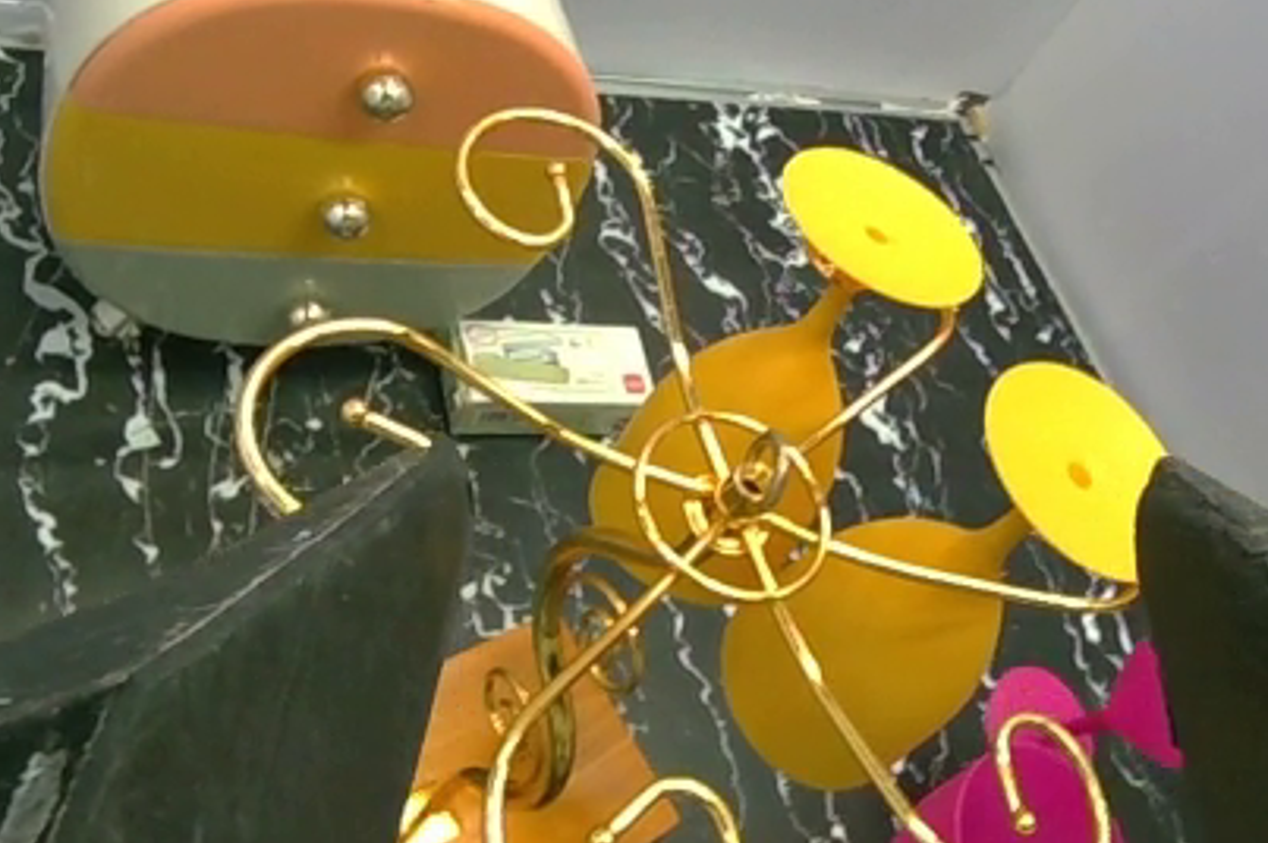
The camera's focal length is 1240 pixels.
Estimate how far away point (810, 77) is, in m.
1.01
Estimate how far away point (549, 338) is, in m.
0.69
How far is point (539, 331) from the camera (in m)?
0.69
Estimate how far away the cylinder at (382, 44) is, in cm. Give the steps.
True span ≈ 20.7 cm
Endpoints: (49, 33), (578, 52)
Span in pixels = √((578 - 49)² + (52 - 33)²) = 529 px
Depth = focal length × true span / span in pixels = 1240 × 20.7 / 529 = 48.5 cm
